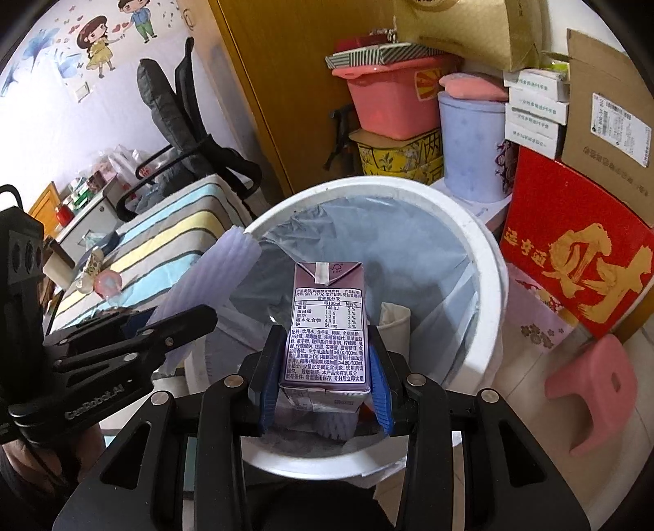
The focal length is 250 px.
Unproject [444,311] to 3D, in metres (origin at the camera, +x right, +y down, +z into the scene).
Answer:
(0.094, 0.031, 0.172)

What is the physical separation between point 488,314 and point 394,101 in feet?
1.795

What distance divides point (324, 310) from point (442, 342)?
11.7 centimetres

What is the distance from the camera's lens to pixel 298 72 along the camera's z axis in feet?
1.614

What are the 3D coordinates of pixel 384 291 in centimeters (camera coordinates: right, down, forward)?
(7.2, 2.4, 27.4)

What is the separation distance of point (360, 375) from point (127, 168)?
1.301m

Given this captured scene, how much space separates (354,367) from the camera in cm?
9.3

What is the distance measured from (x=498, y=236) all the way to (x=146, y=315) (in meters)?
0.698

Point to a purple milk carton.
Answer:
(327, 319)

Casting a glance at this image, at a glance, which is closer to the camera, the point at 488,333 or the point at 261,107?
the point at 488,333

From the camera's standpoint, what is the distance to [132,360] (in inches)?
3.06

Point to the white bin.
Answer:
(491,262)

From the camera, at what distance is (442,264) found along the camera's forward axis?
0.585 ft

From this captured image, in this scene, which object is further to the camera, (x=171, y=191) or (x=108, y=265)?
(x=171, y=191)

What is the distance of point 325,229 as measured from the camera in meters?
0.265

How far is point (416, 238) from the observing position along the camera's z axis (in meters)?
0.205

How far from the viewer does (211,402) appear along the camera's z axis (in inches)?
2.51

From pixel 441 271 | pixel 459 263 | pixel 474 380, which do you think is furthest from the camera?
pixel 441 271

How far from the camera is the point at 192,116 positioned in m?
0.473
